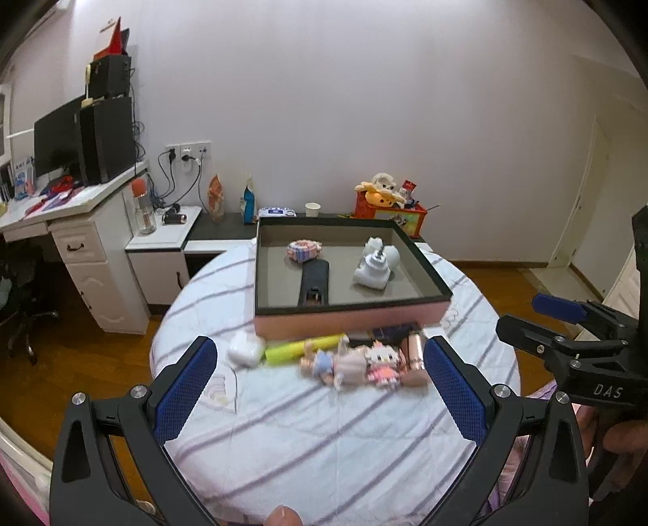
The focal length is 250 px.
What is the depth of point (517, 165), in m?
1.31
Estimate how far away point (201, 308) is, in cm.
33.3
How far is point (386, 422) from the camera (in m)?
0.23
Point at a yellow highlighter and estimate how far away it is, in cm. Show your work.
Position in the image: (278, 355)
Endpoints: (265, 358), (340, 338)
Size in pixels = sqrt((340 - 265)^2 + (358 - 338)^2) = 78 px
True size: about 9.5 cm
Depth = focal length * true size / size in pixels = 250 * 9.5 / 78 = 30.4 cm
